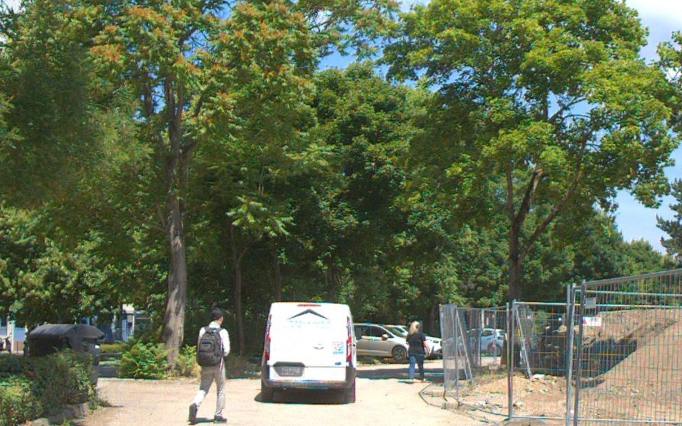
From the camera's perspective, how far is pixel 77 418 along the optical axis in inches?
690

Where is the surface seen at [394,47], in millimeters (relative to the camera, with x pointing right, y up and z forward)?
(1516, 4404, 31327)

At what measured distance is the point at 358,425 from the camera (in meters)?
18.0

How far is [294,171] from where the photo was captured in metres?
30.0

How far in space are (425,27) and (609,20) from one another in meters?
5.74

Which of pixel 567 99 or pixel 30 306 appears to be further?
pixel 30 306

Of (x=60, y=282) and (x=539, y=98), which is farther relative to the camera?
(x=60, y=282)

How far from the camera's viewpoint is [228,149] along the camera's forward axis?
3256 cm

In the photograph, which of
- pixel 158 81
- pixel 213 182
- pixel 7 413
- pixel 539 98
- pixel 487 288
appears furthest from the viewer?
pixel 487 288

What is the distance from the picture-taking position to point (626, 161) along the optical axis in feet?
92.0

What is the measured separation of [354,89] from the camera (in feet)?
140

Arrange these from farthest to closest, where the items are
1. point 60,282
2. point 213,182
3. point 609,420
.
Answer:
1. point 60,282
2. point 213,182
3. point 609,420

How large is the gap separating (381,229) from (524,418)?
24.3m

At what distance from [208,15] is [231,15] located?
1.47 m

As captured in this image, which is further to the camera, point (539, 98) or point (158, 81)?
point (158, 81)

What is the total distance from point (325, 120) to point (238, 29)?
14.3m

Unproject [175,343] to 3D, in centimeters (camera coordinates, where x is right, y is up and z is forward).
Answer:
(-425, -322, 2897)

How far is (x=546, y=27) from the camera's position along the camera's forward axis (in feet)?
96.9

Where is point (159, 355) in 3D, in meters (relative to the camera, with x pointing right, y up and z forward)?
(-4.59, -3.45, 28.58)

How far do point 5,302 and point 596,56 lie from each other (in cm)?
2498

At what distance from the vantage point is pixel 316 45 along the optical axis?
31.1 metres

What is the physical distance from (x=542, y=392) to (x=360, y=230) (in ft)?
55.3

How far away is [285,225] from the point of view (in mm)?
34903
